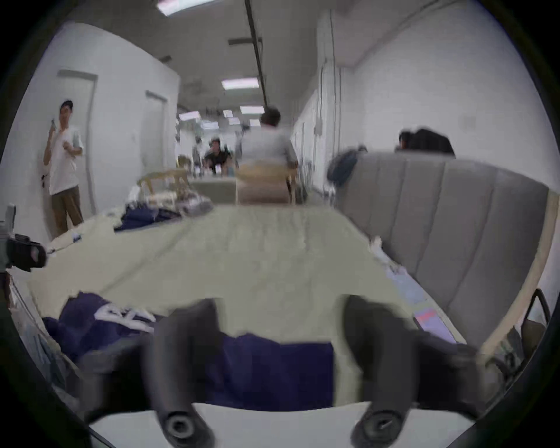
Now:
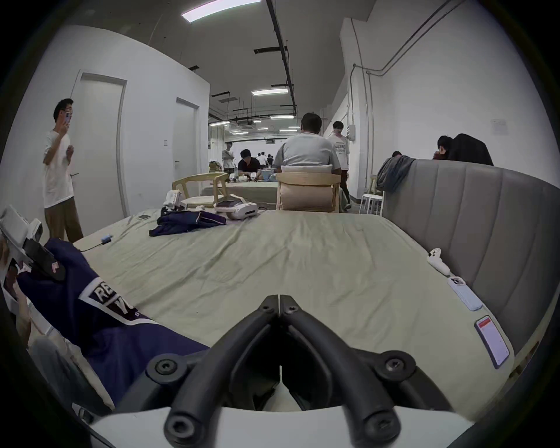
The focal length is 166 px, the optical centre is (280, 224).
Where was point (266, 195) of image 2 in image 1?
[228, 189]
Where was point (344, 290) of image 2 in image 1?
[269, 275]
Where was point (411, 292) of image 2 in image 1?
[339, 280]
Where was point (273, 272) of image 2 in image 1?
[210, 260]
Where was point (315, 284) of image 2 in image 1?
[243, 270]
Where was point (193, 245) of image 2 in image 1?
[149, 239]
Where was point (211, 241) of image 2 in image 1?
[165, 235]
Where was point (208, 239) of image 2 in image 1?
[162, 233]
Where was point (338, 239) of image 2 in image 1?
[280, 229]
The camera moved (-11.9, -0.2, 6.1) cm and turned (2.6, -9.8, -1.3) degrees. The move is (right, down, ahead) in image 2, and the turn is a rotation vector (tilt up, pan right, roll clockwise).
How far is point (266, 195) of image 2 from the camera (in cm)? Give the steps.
In image 1: (228, 189)
Lens distortion: small
Corrected for the turn = (228, 189) rotated by (-2.6, 9.8, 1.3) degrees = (259, 197)
Disparity in x = 259 − 266 = -7 px, too small to triangulate
Depth by eye ≈ 214.3 cm
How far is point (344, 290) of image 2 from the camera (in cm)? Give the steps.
In image 1: (269, 275)
Lens distortion: too large to triangulate
Depth by eye ≈ 37.1 cm
